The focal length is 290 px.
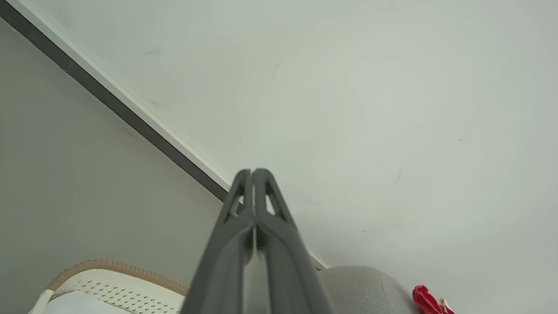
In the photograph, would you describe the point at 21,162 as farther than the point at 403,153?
No

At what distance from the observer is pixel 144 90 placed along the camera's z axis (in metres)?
0.639

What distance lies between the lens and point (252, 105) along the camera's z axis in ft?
2.170

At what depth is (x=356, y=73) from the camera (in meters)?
0.617

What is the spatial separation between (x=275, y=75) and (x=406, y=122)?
1.051 ft

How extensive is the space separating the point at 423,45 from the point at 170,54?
0.514 m

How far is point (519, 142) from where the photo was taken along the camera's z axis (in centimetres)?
70.7

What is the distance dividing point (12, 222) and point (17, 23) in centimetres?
44.0

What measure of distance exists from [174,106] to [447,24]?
589mm

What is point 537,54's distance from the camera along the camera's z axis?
0.593 m

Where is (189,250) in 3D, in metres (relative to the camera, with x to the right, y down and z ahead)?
(-0.213, 0.224, 0.662)

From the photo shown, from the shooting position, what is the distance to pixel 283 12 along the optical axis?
1.795ft

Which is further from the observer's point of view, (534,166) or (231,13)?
(534,166)

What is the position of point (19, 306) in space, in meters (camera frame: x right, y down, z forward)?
(-0.370, 0.215, 0.356)

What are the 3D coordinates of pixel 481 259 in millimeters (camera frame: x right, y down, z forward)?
(638, 322, 955)

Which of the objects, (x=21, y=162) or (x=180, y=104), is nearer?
(x=21, y=162)

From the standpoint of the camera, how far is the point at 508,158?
73.5 centimetres

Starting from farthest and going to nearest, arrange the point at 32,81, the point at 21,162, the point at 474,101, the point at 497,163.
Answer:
the point at 497,163, the point at 474,101, the point at 32,81, the point at 21,162

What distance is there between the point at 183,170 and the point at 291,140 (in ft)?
1.024

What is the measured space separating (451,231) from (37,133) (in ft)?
3.546

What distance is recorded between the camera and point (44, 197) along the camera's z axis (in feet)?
1.488

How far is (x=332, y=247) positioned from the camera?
0.959 m

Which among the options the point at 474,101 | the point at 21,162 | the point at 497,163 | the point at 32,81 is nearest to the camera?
the point at 21,162
